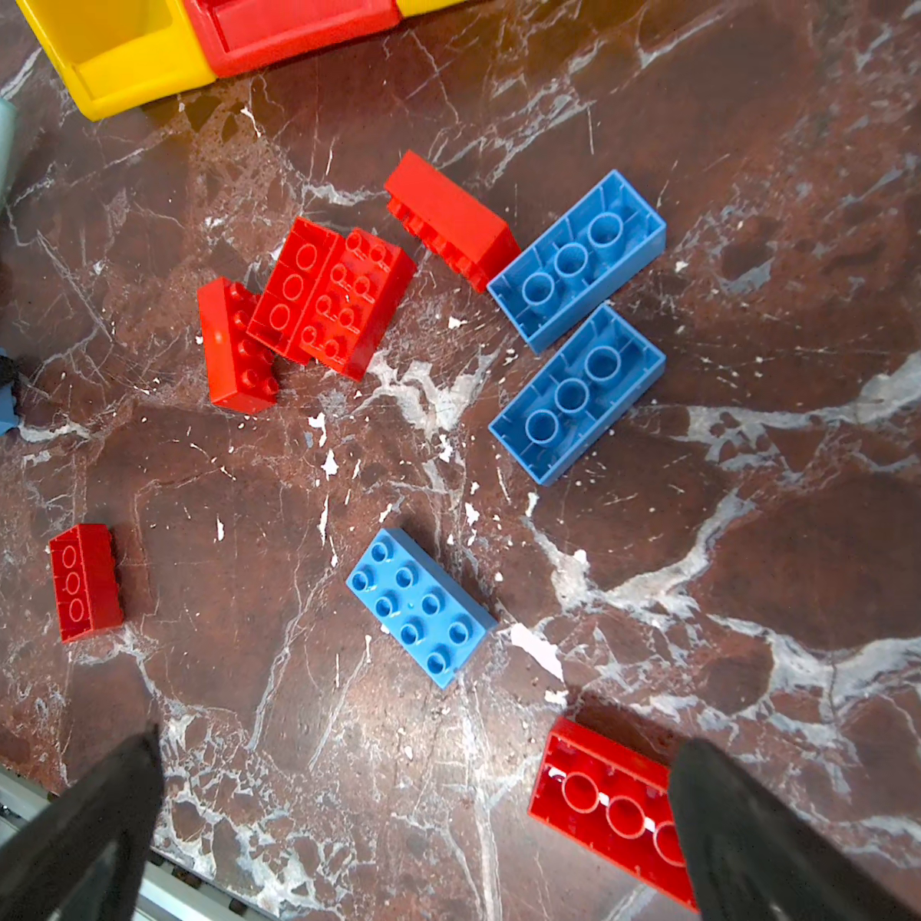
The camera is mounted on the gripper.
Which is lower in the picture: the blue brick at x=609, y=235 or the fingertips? The fingertips
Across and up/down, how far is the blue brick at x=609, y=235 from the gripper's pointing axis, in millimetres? 81 millimetres right, then 71 millimetres up
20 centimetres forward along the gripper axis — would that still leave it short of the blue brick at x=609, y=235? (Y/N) N
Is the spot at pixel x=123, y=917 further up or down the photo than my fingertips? Down
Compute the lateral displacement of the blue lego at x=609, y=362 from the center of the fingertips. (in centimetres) 7.9 centimetres right
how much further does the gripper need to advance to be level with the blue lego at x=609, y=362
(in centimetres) Approximately 14.2 centimetres
